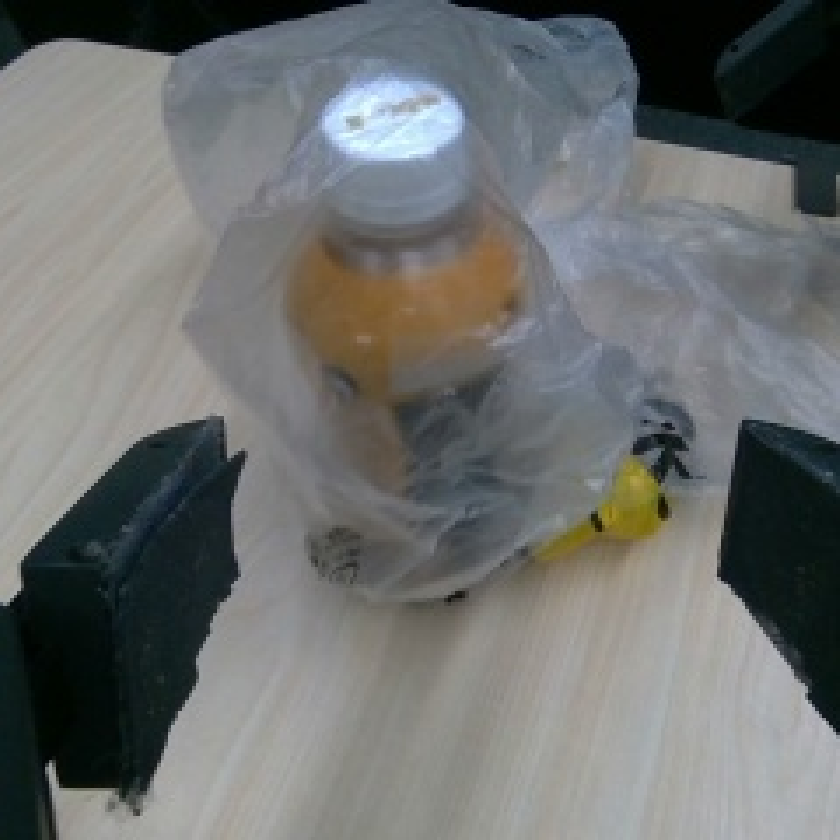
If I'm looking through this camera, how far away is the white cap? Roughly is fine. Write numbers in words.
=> Fifteen centimetres
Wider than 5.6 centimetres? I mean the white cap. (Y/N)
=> N
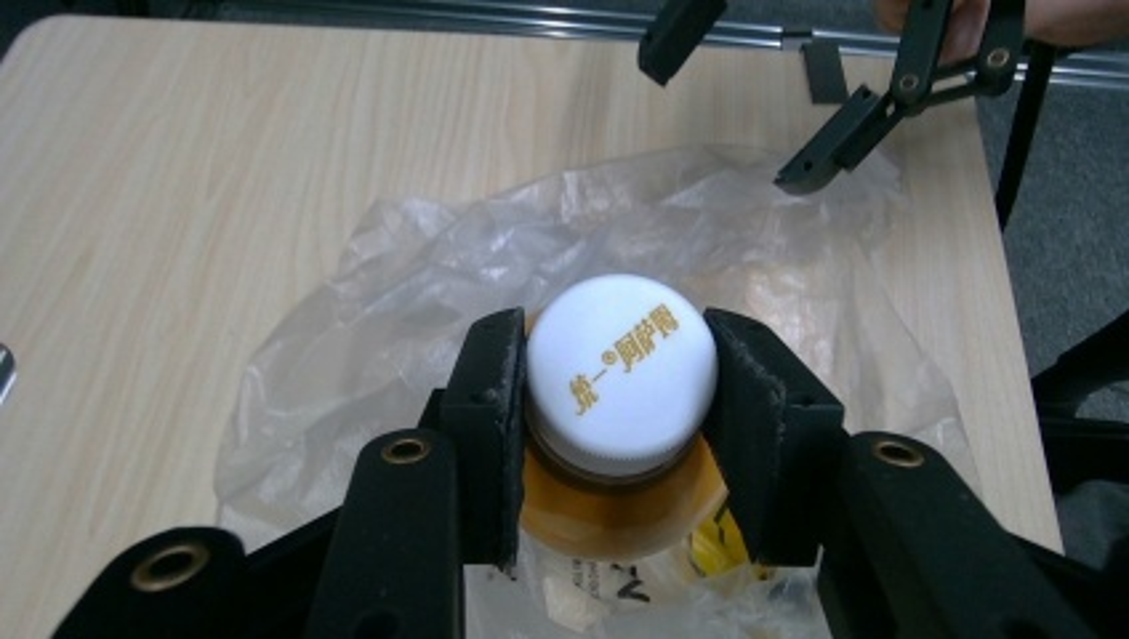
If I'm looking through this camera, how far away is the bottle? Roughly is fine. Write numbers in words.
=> Ten centimetres
